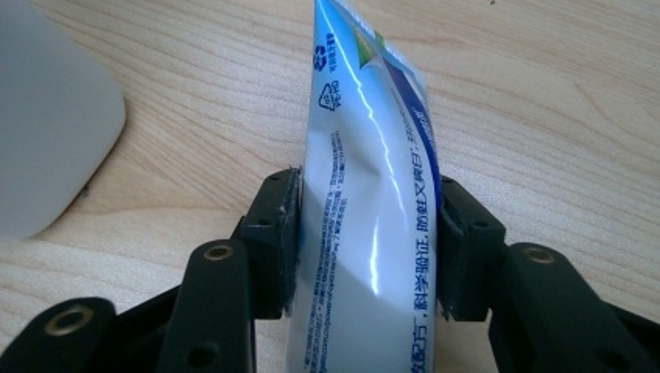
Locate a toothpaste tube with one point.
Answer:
(371, 202)

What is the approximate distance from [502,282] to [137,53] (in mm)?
149

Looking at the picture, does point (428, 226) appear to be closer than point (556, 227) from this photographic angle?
Yes

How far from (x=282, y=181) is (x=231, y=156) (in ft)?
0.123

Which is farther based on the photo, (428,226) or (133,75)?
(133,75)

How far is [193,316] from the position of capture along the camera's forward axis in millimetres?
55

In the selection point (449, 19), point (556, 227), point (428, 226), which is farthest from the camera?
point (449, 19)

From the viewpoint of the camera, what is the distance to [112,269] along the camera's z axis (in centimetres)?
11.5

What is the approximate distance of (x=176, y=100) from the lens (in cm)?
12.9

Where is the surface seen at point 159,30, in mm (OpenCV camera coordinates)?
(-69, -64, 137)

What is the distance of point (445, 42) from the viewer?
131mm

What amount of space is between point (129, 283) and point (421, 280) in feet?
0.323

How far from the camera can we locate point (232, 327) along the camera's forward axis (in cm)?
5.2

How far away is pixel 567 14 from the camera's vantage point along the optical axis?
132 mm

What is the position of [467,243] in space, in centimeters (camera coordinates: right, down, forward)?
(3.0, 1.2, 7.3)

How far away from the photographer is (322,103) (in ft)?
0.278

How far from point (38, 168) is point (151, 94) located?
1.84 inches

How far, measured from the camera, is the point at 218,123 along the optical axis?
126 mm
